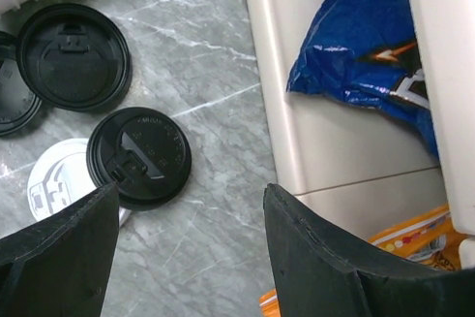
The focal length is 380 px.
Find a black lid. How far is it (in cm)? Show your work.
Position in the image: (137, 149)
Edges: (101, 124), (180, 191)
Size in pixels = √((180 - 101)² + (191 - 124)²) = 104 px
Physical size ≈ 8.6 cm
Depth = focal length × physical size / size in pixels = 380 × 8.6 / 104 = 31.4 cm
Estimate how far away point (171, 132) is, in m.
0.33
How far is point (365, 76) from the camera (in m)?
0.29
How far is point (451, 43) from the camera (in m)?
0.14
